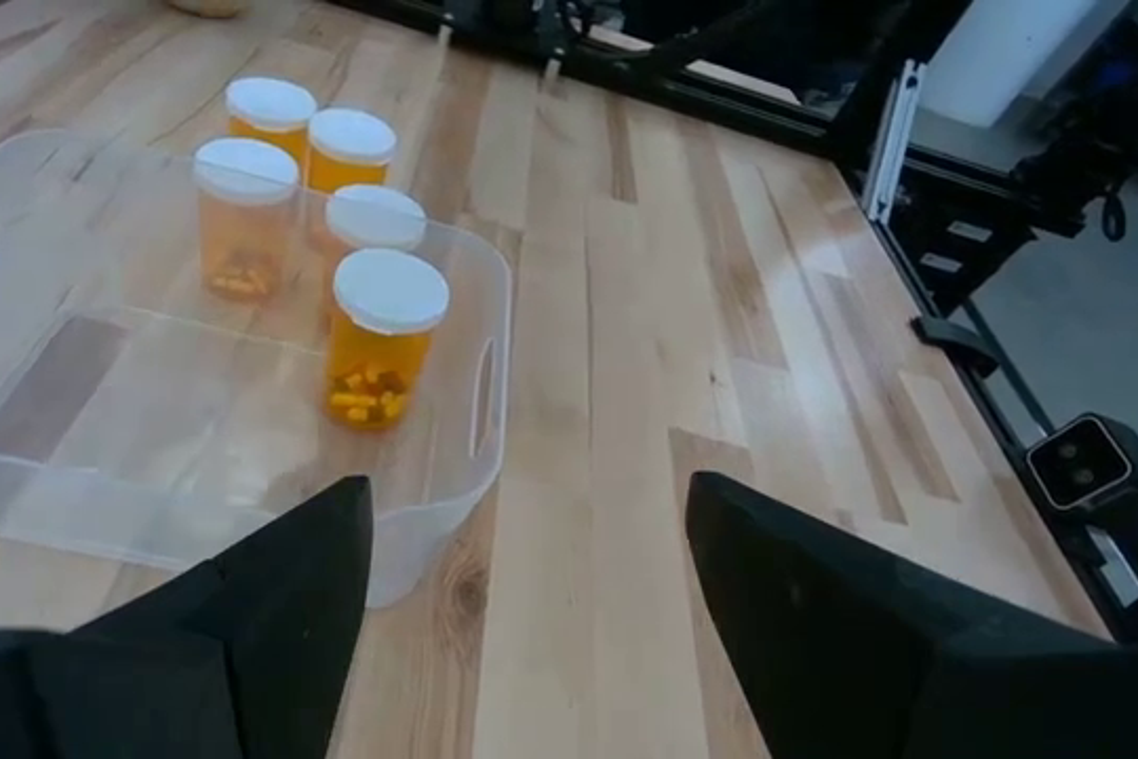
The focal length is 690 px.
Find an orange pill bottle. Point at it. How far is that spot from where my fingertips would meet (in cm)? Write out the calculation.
Where the fingertips would meet: pixel (538, 505), depth: about 11.0 cm
Orange pill bottle: pixel (393, 294), depth: about 26.1 cm
Forward = object depth - fingertip depth = 26.1 - 11.0 = 15.1 cm
Right of the fingertips: about -4.1 cm
Down from the fingertips: about -5.4 cm
Straight-line distance = sqrt(forward^2 + right^2 + down^2) = sqrt(15.1^2 + (-4.1)^2 + (-5.4)^2) = 16.6 cm
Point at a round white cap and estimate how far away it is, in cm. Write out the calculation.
Pixel: (350, 135)
Edges: (311, 127), (394, 144)
Apparent size = sqrt((394 - 311)^2 + (144 - 127)^2) = 85 px
Actual size: about 4.2 cm
Distance from the camera = focal length * actual size / apparent size = 690 * 4.2 / 85 = 34.1 cm
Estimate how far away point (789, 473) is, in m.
0.355
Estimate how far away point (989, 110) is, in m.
3.492
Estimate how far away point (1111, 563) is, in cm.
36.0
